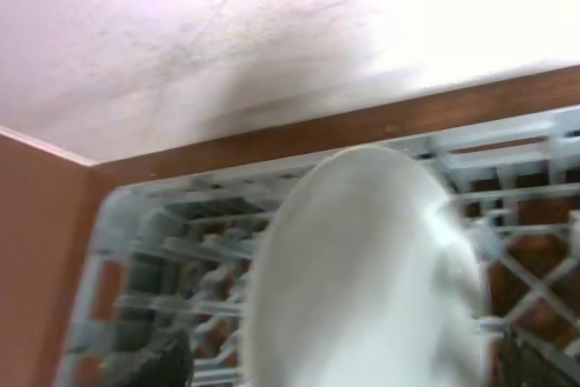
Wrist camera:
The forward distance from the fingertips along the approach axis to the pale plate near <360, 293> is 9.5 centimetres.
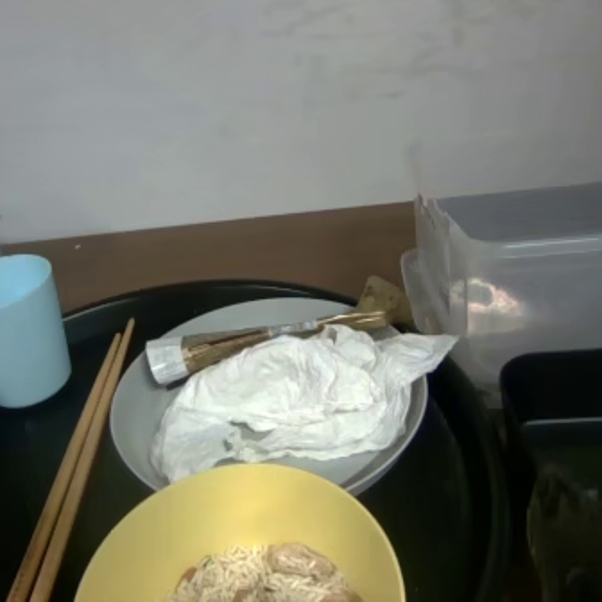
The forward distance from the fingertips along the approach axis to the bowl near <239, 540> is 10.3 centimetres.
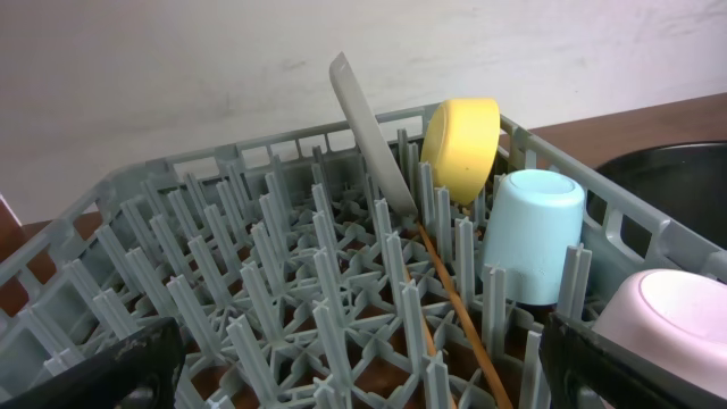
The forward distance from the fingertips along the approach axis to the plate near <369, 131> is 24.3 centimetres.
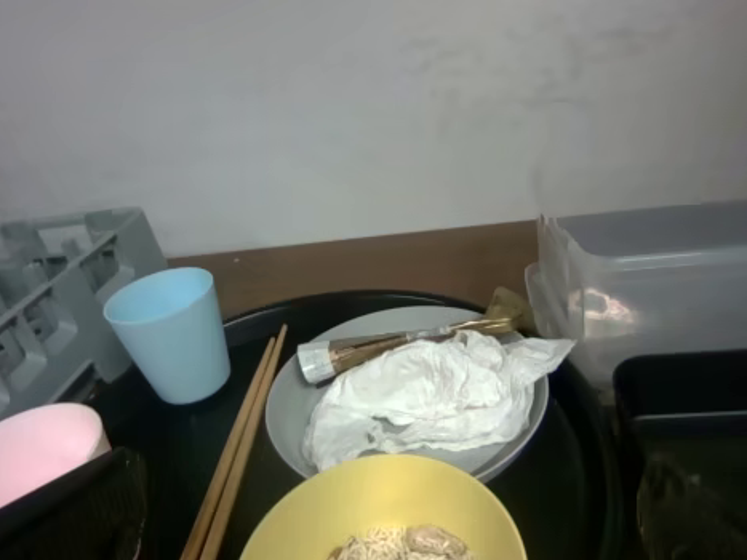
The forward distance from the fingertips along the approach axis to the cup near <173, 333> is 23.7 centimetres.
